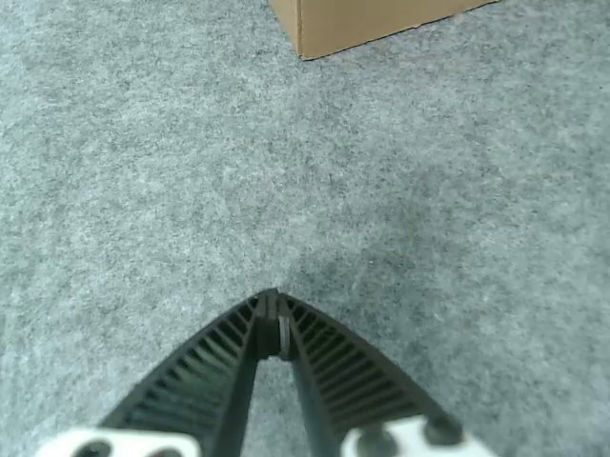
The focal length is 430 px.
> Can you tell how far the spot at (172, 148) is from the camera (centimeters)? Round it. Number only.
20
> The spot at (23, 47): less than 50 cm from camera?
yep
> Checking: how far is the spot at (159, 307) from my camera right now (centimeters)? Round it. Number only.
17
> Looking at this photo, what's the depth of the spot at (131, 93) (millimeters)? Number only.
217
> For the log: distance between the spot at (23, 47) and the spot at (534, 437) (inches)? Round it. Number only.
12
